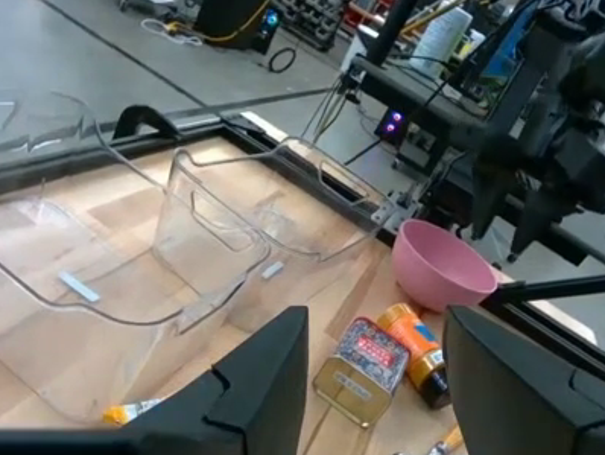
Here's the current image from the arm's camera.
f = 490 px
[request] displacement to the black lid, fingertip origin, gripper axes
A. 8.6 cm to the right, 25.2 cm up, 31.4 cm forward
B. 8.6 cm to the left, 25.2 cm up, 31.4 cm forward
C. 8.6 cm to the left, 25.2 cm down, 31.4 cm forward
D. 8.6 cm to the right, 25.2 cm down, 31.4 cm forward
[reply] D. 8.6 cm to the right, 25.2 cm down, 31.4 cm forward
